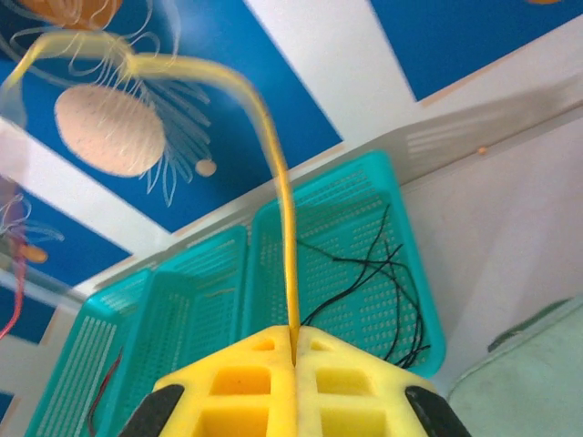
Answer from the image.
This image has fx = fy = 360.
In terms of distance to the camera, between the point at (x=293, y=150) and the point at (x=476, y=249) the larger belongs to the point at (x=293, y=150).
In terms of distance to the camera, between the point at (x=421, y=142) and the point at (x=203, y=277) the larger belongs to the point at (x=203, y=277).
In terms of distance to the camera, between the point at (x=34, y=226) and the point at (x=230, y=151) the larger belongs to the point at (x=34, y=226).
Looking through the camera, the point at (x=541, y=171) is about 20 inches away.
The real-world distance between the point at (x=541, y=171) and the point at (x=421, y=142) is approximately 7 inches.
